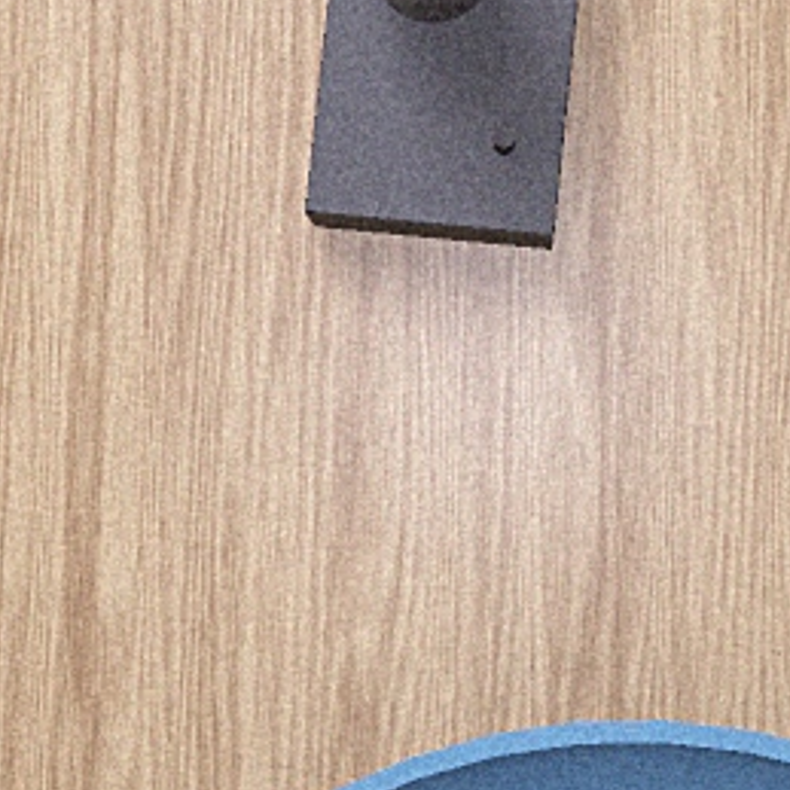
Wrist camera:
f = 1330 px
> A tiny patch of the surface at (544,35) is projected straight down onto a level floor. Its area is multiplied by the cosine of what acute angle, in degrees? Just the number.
0
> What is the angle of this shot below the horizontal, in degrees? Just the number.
83
